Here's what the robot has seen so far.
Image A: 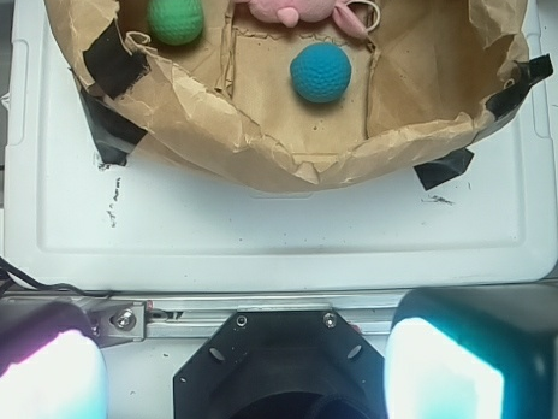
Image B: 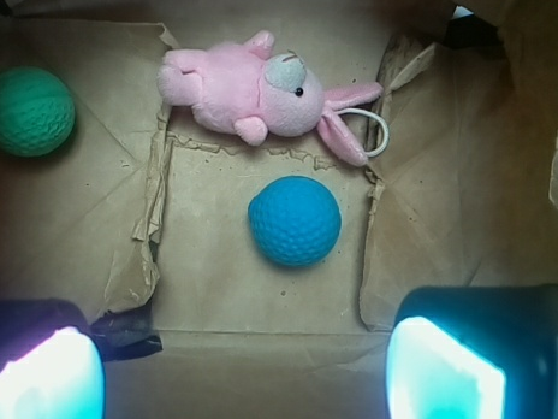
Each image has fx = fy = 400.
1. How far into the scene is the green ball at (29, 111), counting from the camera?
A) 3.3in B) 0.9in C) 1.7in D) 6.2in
D
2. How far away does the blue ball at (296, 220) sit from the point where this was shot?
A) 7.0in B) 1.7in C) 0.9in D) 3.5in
A
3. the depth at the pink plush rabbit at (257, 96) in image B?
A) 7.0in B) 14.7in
A
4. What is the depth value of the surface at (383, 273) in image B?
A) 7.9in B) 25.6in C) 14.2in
A
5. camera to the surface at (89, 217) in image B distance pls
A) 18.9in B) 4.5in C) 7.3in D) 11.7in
C
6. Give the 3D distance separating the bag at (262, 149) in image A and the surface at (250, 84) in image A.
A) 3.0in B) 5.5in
B
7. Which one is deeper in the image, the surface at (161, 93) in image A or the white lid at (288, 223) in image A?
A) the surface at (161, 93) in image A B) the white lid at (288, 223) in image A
B
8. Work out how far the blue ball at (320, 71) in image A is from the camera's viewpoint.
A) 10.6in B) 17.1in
A
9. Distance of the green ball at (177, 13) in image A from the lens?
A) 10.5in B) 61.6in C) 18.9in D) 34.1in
A
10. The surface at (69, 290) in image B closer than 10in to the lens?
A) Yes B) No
A
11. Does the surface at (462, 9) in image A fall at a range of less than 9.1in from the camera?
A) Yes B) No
B
